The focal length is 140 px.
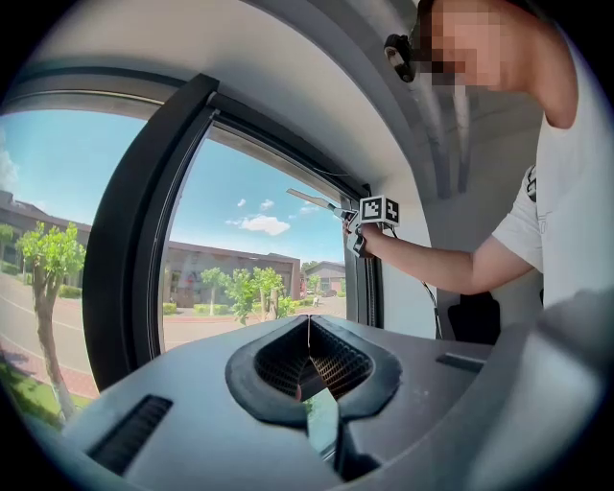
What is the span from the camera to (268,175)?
1.562 ft

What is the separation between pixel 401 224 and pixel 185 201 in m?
0.865

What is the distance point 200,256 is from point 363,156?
2.518 feet

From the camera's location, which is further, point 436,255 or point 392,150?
point 392,150

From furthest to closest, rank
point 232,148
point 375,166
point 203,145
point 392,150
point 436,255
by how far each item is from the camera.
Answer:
point 375,166, point 392,150, point 232,148, point 203,145, point 436,255

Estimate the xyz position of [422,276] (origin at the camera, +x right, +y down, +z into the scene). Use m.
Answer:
(0.269, 0.078, 0.289)

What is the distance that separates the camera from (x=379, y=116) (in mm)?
405

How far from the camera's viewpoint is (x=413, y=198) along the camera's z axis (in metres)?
0.631

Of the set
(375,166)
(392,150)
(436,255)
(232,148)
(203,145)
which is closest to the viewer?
(436,255)

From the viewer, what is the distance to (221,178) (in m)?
0.365

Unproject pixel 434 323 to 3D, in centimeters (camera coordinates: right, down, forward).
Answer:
(54.8, 35.1, 47.1)

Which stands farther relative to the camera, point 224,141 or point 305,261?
point 305,261

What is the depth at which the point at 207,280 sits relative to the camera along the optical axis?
0.319 meters

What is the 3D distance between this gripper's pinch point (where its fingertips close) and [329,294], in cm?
57.7

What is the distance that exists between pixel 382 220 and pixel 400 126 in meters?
0.779

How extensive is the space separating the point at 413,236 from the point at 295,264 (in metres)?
0.574

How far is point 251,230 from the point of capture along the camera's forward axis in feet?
1.386

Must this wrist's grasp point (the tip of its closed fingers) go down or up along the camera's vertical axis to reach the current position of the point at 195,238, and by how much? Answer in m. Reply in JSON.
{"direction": "up", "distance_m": 0.068}

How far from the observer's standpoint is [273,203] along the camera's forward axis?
19.09 inches

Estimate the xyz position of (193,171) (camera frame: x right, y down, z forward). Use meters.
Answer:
(-0.314, -0.198, 0.306)

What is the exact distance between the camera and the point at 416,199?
0.616 meters

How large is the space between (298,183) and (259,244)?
30.4 cm

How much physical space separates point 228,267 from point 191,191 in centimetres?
22.6

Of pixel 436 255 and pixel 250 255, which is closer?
pixel 436 255

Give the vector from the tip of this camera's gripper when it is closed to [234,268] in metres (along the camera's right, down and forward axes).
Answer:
(-0.214, 0.013, 0.262)

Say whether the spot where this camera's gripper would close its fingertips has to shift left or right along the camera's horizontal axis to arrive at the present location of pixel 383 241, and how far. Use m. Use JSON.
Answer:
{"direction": "right", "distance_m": 0.180}

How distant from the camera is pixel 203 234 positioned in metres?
0.323
